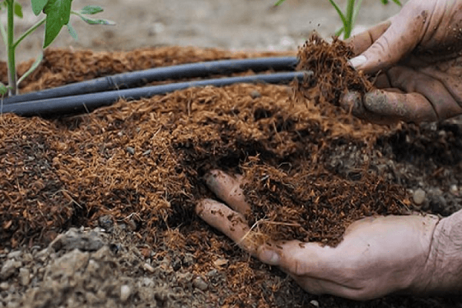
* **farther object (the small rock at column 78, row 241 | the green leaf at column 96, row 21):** green leaf
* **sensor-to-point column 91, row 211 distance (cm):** 94.5
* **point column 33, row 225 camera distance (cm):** 90.0
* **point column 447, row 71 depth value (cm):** 105.8
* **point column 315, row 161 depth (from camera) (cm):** 105.3
